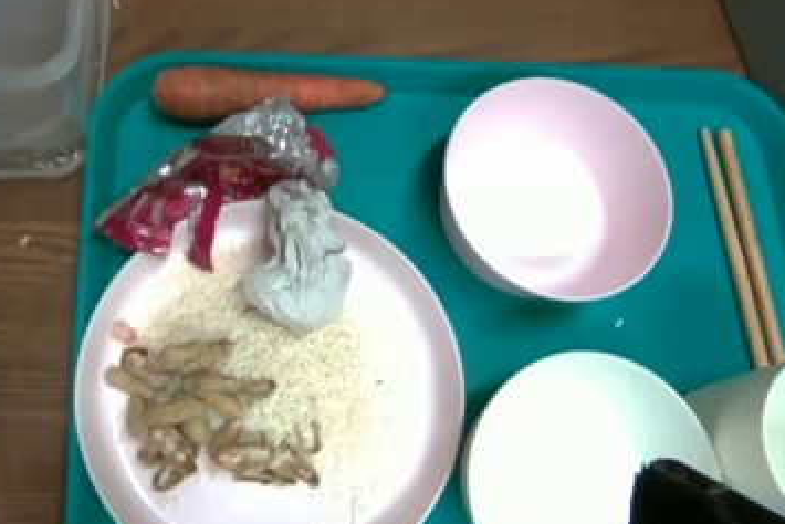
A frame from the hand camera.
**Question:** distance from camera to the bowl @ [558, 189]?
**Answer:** roughly 15.9 in

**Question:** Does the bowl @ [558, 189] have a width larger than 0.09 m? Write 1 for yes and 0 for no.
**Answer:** 1

